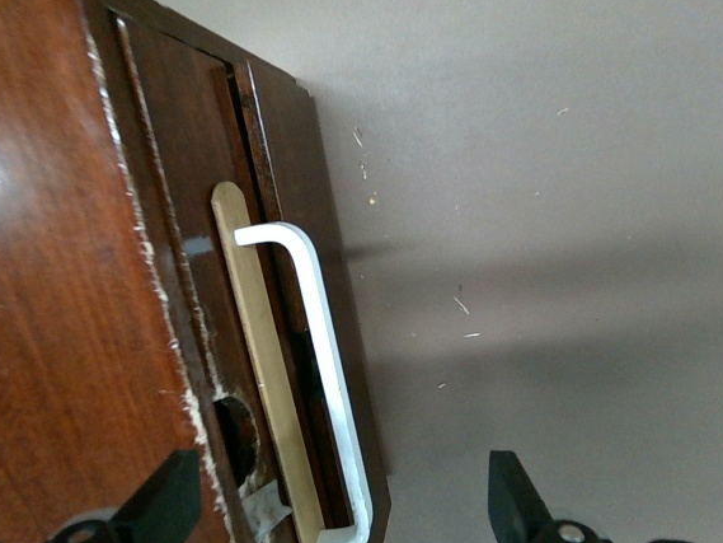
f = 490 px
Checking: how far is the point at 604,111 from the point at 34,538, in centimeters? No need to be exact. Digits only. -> 38
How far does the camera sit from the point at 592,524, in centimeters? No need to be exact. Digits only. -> 38
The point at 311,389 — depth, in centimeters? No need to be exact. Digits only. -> 25
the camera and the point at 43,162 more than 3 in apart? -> Yep
